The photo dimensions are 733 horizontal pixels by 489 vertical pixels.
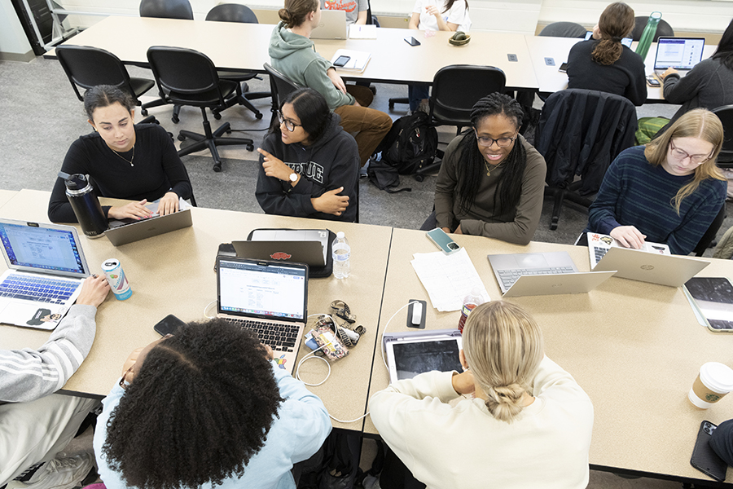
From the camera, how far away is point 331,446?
166 cm

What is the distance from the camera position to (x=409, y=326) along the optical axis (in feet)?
5.24

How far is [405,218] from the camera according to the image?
10.5 feet

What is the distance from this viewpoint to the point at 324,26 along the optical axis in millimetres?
3582

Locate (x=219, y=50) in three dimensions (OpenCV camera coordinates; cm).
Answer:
(-114, -151, 349)

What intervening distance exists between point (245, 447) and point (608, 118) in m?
2.68

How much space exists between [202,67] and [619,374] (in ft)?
9.92

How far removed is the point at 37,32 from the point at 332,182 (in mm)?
4758

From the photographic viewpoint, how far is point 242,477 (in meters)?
1.03

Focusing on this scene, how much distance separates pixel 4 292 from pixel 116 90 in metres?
0.96

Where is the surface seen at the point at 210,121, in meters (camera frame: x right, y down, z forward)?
(-1.43, -1.13, 4.10)

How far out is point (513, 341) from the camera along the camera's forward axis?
103cm

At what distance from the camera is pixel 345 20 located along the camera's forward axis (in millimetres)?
3555

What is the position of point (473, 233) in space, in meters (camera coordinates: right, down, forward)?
(0.49, -0.05, 2.03)

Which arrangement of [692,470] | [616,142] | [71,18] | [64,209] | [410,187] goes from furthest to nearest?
[71,18] > [410,187] > [616,142] > [64,209] > [692,470]

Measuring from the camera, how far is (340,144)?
7.01 ft

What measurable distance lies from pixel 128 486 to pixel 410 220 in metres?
2.45

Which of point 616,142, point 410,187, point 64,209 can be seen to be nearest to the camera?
point 64,209

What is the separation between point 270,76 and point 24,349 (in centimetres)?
224

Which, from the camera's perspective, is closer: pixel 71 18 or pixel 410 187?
pixel 410 187

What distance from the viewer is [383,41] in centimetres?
371

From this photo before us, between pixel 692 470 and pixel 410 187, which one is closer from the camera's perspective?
pixel 692 470

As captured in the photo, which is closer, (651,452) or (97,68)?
(651,452)
